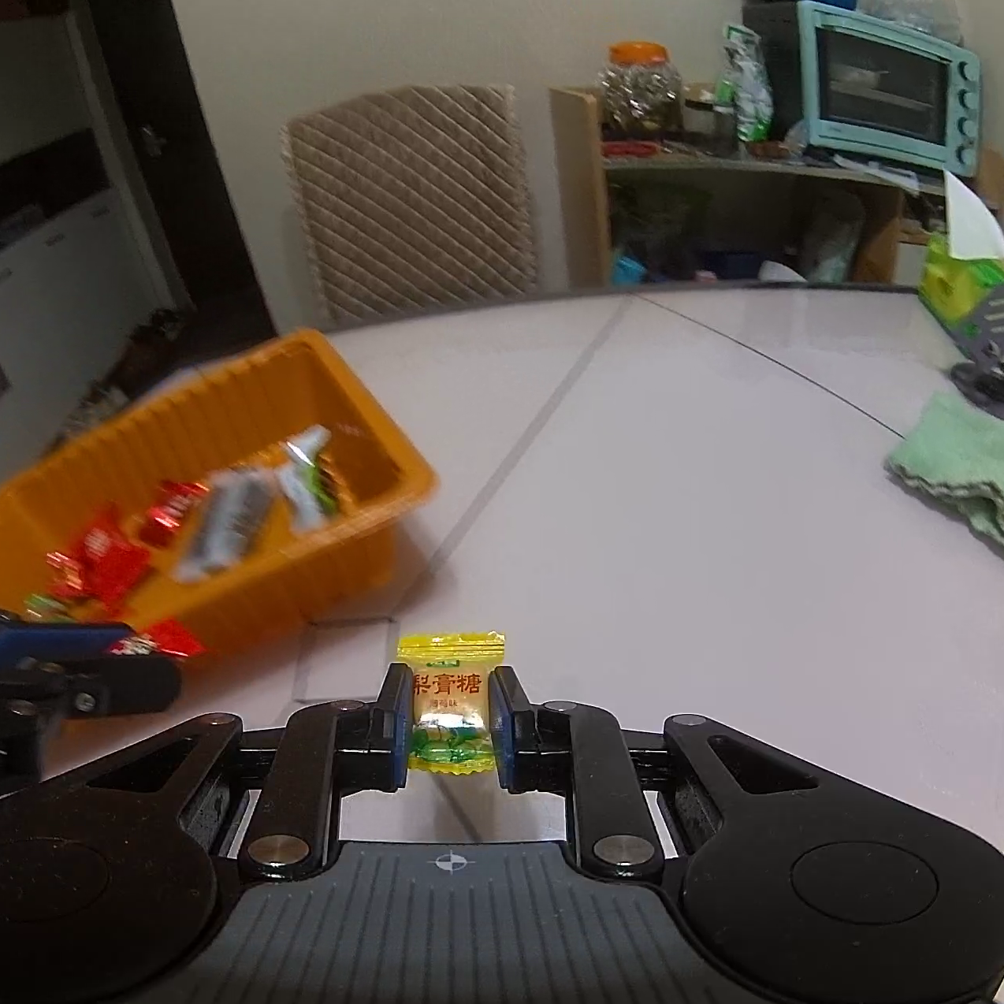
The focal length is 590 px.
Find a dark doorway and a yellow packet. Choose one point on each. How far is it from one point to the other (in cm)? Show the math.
Dark doorway: pixel (182, 144), depth ≈ 220.0 cm
Yellow packet: pixel (449, 663), depth ≈ 13.5 cm
Offset in the image plane ≈ 237.0 cm
Depth offset = 220.0 − 13.5 = 206.5 cm
Total distance = √(offset in the image plane² + depth offset²) = √(237.0² + 206.5²) = 314.3 cm
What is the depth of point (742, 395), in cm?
36.4
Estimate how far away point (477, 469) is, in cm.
35.4
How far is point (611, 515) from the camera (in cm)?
30.9
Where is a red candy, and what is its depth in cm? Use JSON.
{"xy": [177, 496], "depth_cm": 36.8}
